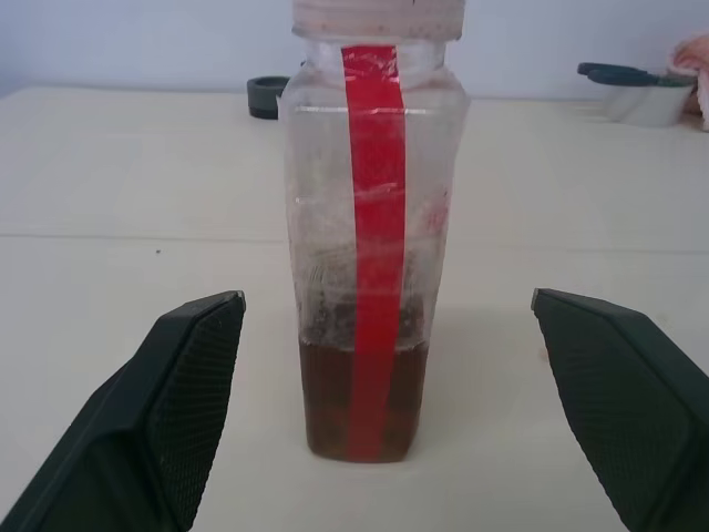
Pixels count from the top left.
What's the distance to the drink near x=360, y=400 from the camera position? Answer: 0.153 m
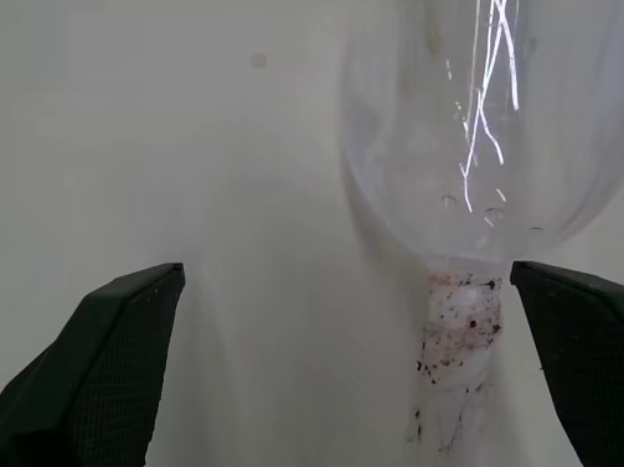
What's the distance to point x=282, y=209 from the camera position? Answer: 0.126 m
